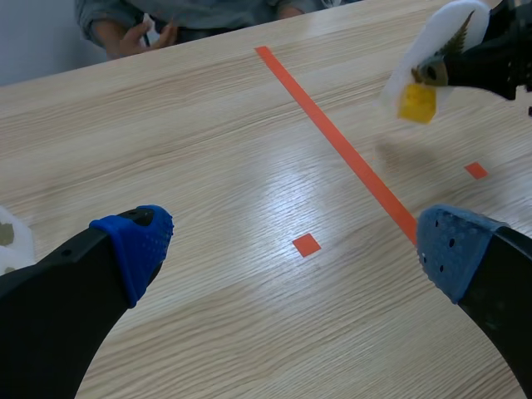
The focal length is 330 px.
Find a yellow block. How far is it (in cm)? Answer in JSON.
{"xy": [416, 100], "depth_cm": 33.0}
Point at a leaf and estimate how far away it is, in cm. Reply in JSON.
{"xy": [460, 34], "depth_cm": 28.8}
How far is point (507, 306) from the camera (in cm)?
7.7
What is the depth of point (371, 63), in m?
0.47
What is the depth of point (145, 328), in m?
0.26
